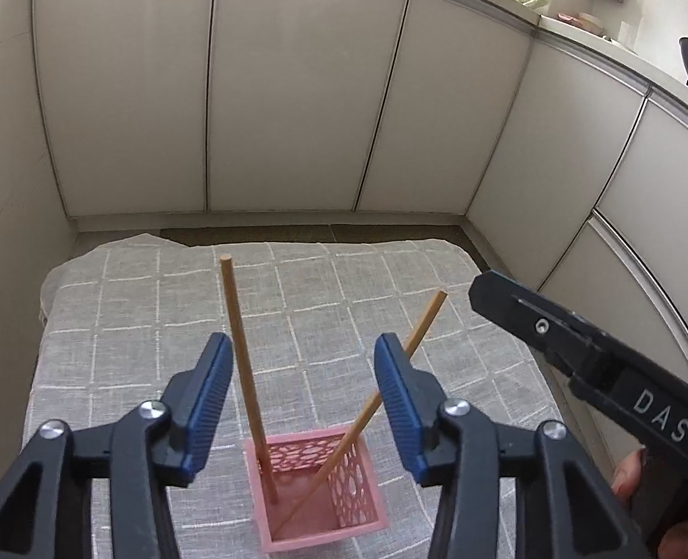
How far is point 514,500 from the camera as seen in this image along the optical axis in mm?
276

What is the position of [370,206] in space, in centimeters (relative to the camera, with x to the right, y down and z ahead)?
(7.4, -19.7, 94.8)

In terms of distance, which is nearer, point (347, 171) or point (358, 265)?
point (358, 265)

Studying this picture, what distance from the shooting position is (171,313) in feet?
1.128

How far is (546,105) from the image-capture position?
0.708 m

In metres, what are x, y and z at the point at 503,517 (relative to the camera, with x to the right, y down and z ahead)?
(0.163, 0.233, 0.262)

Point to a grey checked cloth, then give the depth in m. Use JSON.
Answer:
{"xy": [120, 305], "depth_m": 0.330}

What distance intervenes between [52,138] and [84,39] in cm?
23.5

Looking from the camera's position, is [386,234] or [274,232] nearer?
[274,232]

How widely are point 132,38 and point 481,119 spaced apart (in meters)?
0.852

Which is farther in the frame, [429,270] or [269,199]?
[269,199]

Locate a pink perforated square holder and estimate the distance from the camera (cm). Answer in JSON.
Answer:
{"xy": [353, 510], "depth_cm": 21.3}

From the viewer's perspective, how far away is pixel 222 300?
0.371m

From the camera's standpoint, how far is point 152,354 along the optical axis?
0.307 m

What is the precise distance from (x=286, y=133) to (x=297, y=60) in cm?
16.7

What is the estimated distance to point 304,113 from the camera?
692 millimetres

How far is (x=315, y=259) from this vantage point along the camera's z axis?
44.2 centimetres

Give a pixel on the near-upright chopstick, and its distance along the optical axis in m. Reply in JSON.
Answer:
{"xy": [243, 351], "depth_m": 0.155}

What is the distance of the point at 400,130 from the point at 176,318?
2.238 ft

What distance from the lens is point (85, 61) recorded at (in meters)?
0.439
